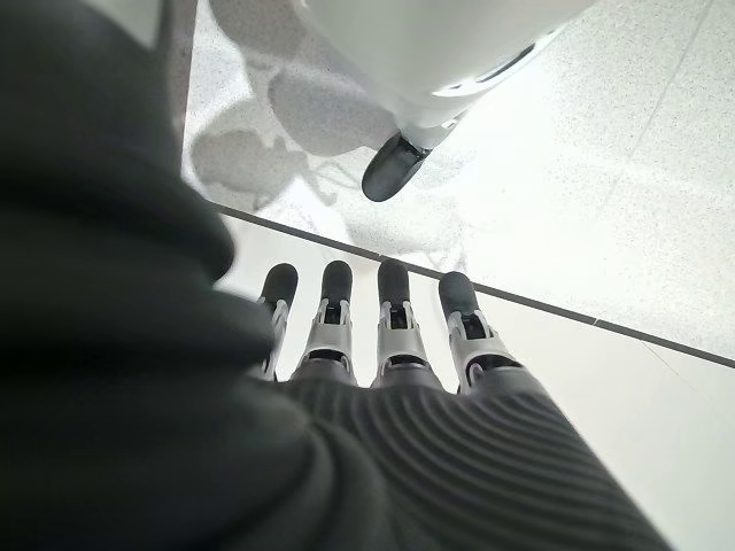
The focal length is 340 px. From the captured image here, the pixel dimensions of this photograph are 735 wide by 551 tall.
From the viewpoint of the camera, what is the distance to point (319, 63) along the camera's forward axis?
0.498 meters

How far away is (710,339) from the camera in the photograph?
0.552 metres

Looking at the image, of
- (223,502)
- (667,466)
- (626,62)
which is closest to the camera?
(223,502)

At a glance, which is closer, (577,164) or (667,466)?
(667,466)

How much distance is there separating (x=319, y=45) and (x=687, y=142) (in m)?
0.537

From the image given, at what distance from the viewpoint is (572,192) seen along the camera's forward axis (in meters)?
0.514

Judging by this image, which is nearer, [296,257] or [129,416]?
[129,416]

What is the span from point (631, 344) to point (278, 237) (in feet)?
1.916

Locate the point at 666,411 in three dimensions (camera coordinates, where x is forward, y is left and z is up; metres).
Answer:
(0.375, -0.369, -0.150)

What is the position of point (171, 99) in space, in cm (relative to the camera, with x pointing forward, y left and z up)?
(55.0, 26.6, 28.7)

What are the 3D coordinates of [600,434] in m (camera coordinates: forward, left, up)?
(0.306, -0.237, -0.141)

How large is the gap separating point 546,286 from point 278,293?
57.6 centimetres

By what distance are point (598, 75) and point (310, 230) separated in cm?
46.2

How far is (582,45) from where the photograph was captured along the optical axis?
17.62 inches

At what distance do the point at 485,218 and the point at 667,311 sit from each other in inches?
13.31

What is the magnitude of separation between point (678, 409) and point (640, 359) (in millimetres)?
119

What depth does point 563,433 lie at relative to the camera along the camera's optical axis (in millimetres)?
65

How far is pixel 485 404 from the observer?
0.071m

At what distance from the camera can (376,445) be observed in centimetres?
6.2

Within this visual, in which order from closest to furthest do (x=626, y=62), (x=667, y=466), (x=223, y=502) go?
(x=223, y=502)
(x=667, y=466)
(x=626, y=62)

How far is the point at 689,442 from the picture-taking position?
329 millimetres

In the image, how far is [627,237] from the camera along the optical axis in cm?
52.2
